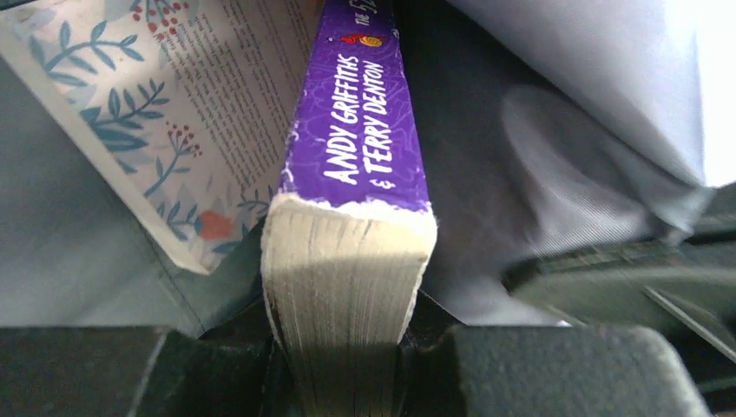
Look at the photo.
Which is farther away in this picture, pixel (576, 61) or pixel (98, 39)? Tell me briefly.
Pixel (98, 39) lies farther out.
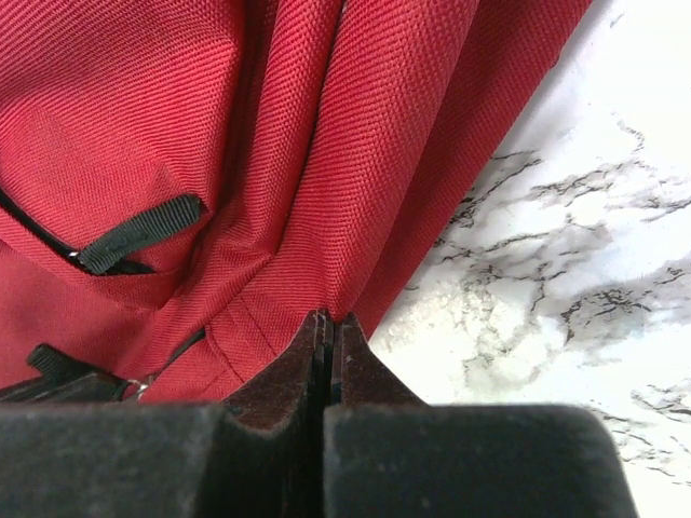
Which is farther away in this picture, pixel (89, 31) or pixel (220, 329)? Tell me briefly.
Pixel (220, 329) lies farther out.
